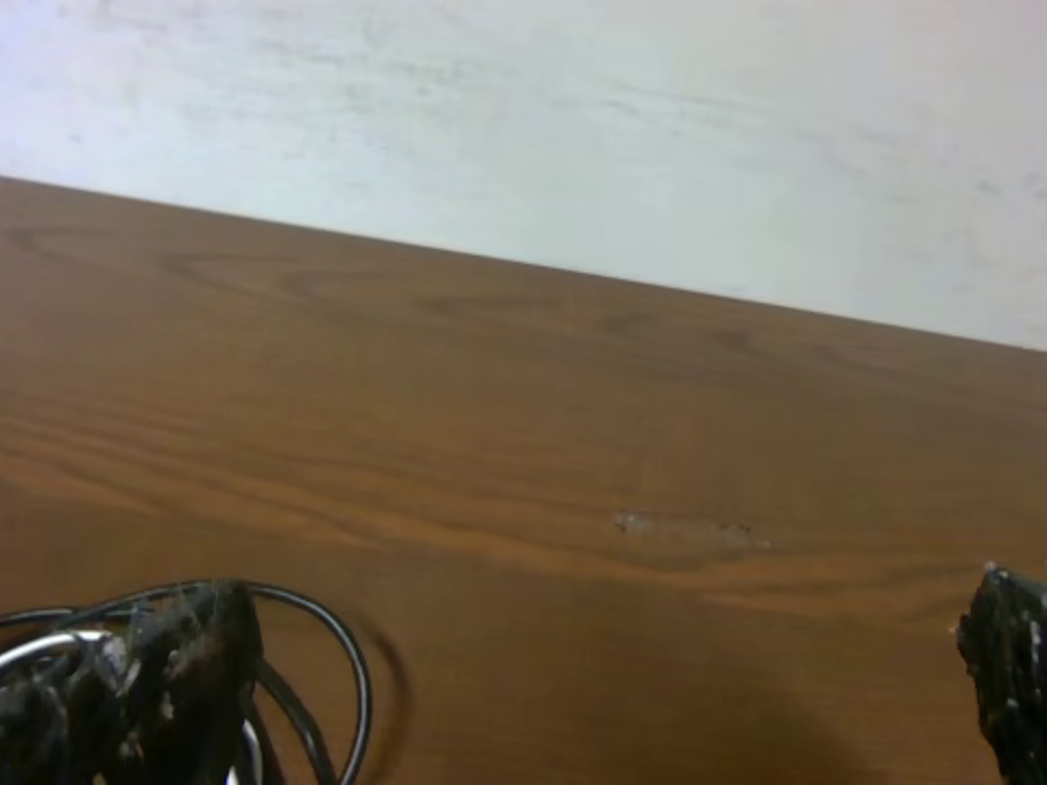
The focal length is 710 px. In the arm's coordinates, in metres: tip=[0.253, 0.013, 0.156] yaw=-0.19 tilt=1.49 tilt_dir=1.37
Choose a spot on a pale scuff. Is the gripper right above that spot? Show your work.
Pale scuff: at (681, 528)
Spot straight below the gripper: below the image
Offset right in the image ≈ 0.060 m
Offset up in the image ≈ 0.212 m
Image right, in the arm's axes = (cos(yaw), sin(yaw)) = (cos(-0.19), sin(-0.19)) = (0.982, -0.189)
Image up, in the arm's axes = (-sin(yaw), cos(yaw)) = (0.189, 0.982)
Move = offset right × image right + offset up × image up = 0.060 × (0.982, -0.189) + 0.212 × (0.189, 0.982) = (0.099, 0.197) m
New position = tip + move = (0.253, 0.013) + (0.099, 0.197) = (0.352, 0.210) m
Distance to move = √(0.099² + 0.197²) = 0.220 m
Lined up (within 0.02 m)? 0.220 ≥ 0.02, so no
